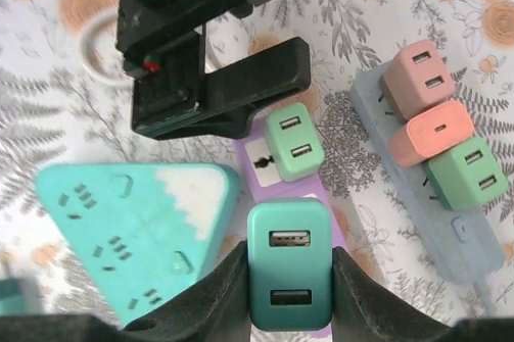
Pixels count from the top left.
**The purple power strip at (x=267, y=185) is the goal; which way does the teal plug at (x=289, y=229) move relative to the camera: farther or closer?**
Farther.

**Relative to the purple power strip at (x=267, y=185), is the grey-blue socket block at (x=460, y=241) up or down in the image?**
Down.

**Quick check: is the teal plug at (x=289, y=229) too wide for fingers that open to 0.01 metres?**
Yes.

**Left or right: which way does the purple power strip at (x=267, y=185) travel to reach the grey-blue socket block at (x=460, y=241) in this shot?**
Right.

**Which horizontal direction in the frame leads the grey-blue socket block at (x=460, y=241) to the teal plug at (x=289, y=229)?**
Left.

**In camera depth, does carrying the grey-blue socket block at (x=460, y=241) to the teal plug at (x=289, y=229) take it farther from the lens or closer to the lens?**
Closer.

